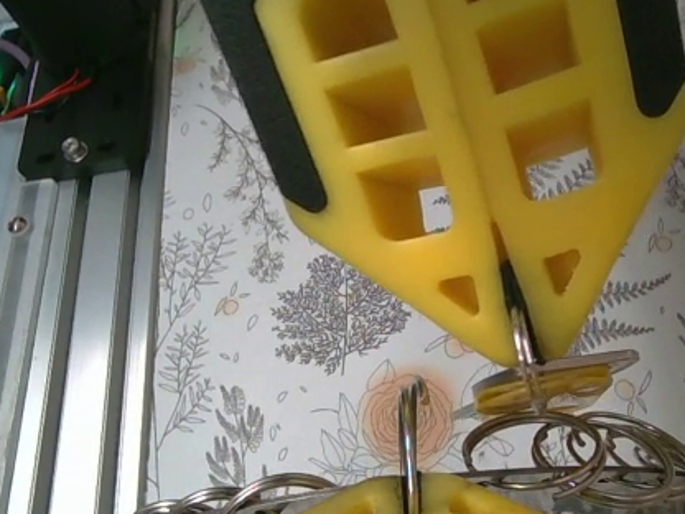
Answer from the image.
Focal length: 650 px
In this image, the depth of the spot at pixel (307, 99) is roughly 7.8 centimeters.
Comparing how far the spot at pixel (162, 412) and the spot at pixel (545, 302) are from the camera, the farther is the spot at pixel (162, 412).
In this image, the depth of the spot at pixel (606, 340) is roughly 26.6 centimeters.
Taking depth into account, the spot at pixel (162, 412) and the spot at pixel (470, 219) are 24.5 centimeters apart.
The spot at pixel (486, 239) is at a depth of 7.9 centimeters.
